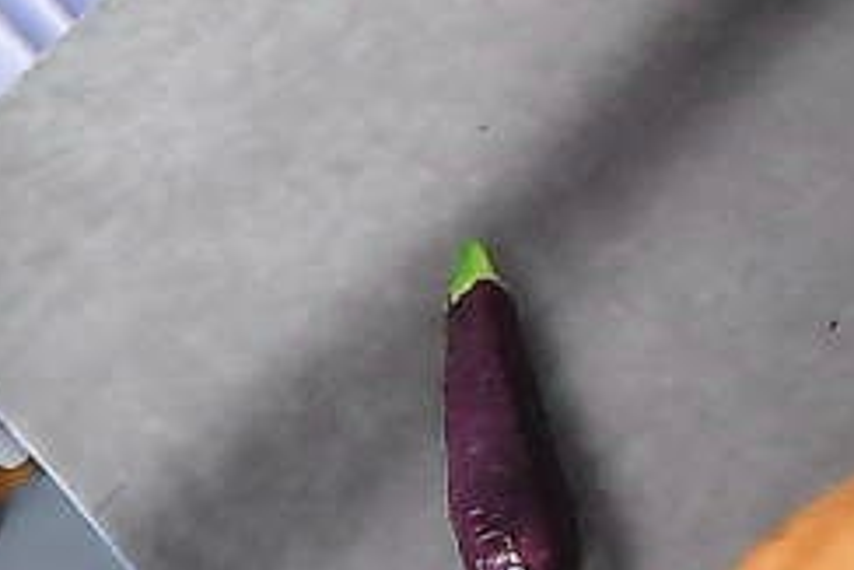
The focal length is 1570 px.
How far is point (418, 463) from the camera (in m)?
0.634
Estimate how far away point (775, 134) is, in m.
0.646
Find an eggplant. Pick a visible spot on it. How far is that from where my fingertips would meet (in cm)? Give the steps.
Where the fingertips would meet: pixel (446, 536), depth ~ 13.4 cm
Eggplant: pixel (502, 435), depth ~ 58.0 cm
Forward = object depth - fingertip depth = 58.0 - 13.4 = 44.6 cm
Right of the fingertips ~ 2.0 cm
Down from the fingertips ~ 4.9 cm
Total distance = sqrt(forward**2 + right**2 + down**2) = sqrt(44.6**2 + 2.0**2 + 4.9**2) = 44.9 cm
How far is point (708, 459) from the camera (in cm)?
57.1
